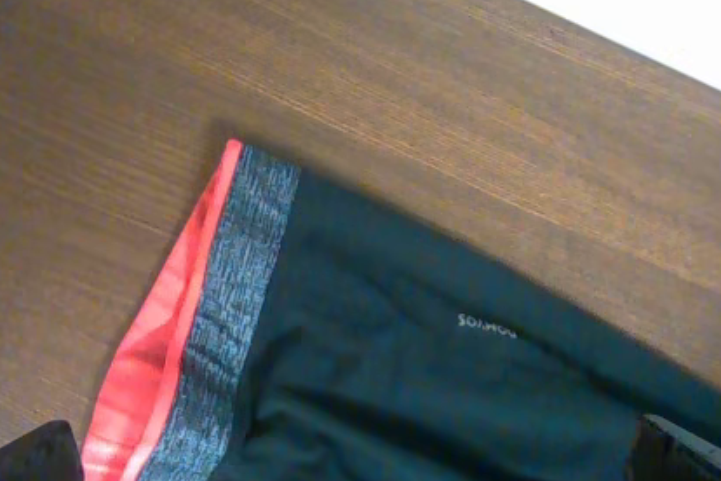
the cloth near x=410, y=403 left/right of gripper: right
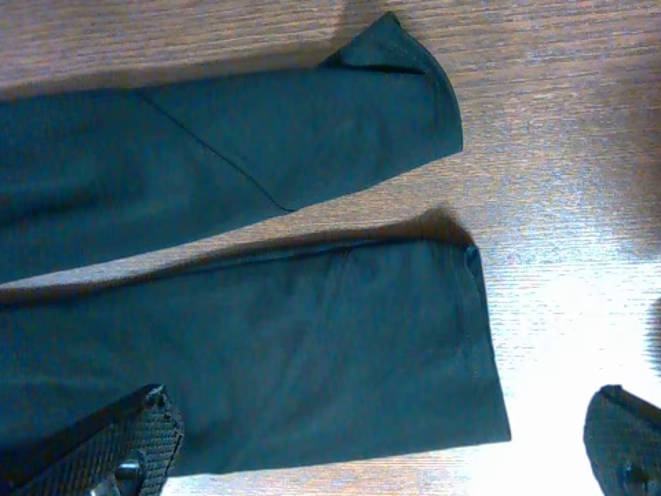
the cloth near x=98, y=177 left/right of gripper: left
